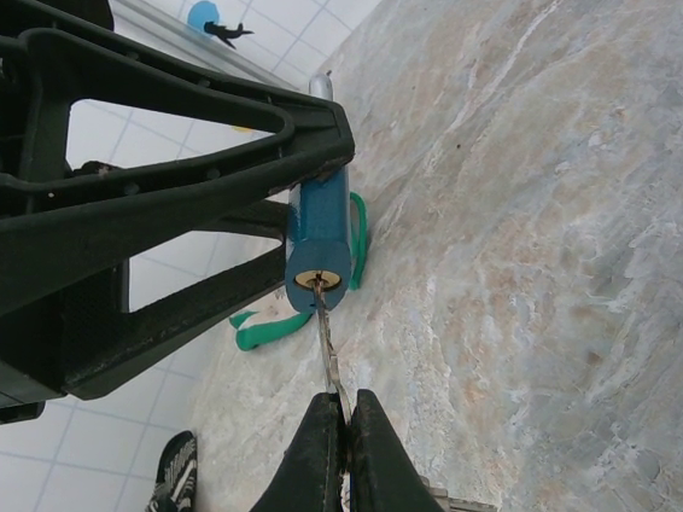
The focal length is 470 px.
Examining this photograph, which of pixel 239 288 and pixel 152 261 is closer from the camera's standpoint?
pixel 239 288

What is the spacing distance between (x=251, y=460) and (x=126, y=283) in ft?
0.896

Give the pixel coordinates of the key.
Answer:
[327, 343]

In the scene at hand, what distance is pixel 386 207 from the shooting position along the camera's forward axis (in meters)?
0.324

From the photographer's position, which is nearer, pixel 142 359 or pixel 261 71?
pixel 142 359

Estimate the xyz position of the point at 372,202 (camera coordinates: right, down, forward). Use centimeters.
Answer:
(2.2, -3.9, 34.6)

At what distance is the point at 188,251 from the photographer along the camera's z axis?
2.222 ft

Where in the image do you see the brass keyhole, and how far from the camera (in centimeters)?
(316, 281), 10.9 centimeters

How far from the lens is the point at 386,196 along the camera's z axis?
330mm

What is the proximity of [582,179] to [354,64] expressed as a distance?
0.380 m

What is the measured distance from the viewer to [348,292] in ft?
1.071

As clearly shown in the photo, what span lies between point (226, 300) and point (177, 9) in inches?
26.98

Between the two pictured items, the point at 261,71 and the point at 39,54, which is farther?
the point at 261,71

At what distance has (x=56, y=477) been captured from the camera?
56.2 centimetres

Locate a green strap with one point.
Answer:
(256, 332)

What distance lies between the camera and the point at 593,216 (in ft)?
0.584

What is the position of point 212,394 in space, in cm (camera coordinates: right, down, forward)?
(-13.8, 14.8, 50.8)

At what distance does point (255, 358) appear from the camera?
43.6 cm

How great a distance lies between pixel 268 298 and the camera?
0.422 meters

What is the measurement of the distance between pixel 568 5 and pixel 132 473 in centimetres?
66.8
